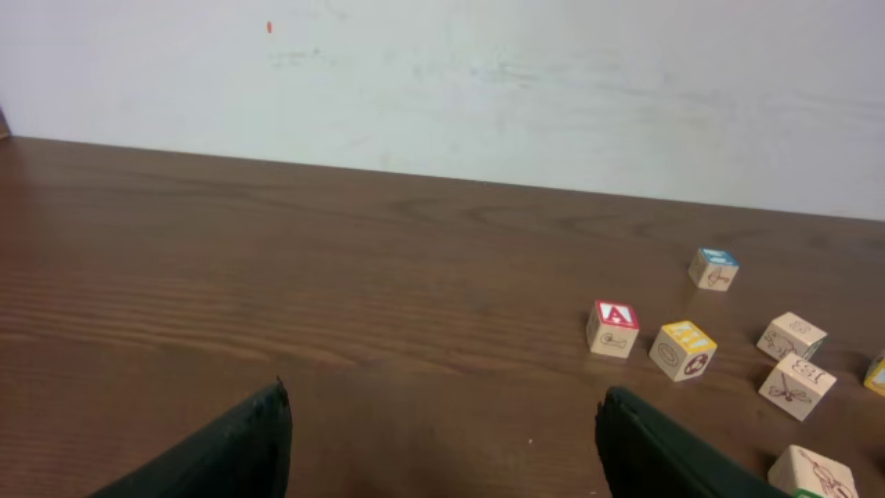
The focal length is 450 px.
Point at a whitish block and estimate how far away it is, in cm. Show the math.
Location: (797, 385)
Edges: (783, 407), (812, 364)
Size in the image = √((812 - 783)² + (407 - 364)²) = 52 px
True size ≈ 3.7 cm
Depth = focal length × true size / size in the image = 450 × 3.7 / 52 = 32.0 cm
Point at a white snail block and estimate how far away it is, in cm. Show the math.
Location: (683, 347)
Edges: (661, 328), (703, 370)
Size in the image = √((703 - 661)² + (370 - 328)²) = 59 px
True size ≈ 4.3 cm
Depth = focal length × true size / size in the image = 450 × 4.3 / 59 = 32.8 cm
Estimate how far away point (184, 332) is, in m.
0.327
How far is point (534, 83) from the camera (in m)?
0.544
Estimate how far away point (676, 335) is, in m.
0.333
